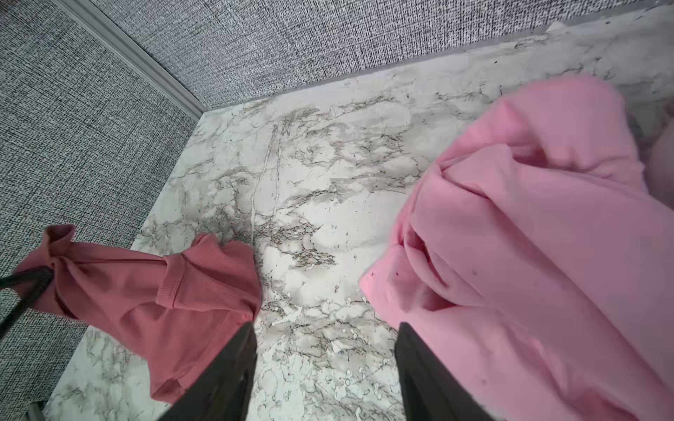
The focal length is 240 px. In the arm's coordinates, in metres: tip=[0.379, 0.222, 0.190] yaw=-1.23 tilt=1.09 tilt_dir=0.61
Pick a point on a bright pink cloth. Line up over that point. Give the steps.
Bright pink cloth: at (525, 268)
Where the gripper would land: (409, 349)
Offset right in the image ≈ 0.091 m
Offset up in the image ≈ 0.035 m
Image right, in the arm's axes = (cos(yaw), sin(yaw)) = (cos(-1.23), sin(-1.23)) = (0.334, -0.942)
Image up, in the arm's axes = (-sin(yaw), cos(yaw)) = (0.942, 0.334)
Move = offset right × image right + offset up × image up = 0.091 × (0.334, -0.942) + 0.035 × (0.942, 0.334) = (0.063, -0.074) m
New position = tip + move = (0.379, 0.222) + (0.063, -0.074) = (0.442, 0.148) m
Length of the move = √(0.063² + (-0.074)²) = 0.097 m
Lined up before the move (within 0.02 m)? 0.097 ≥ 0.02, so no
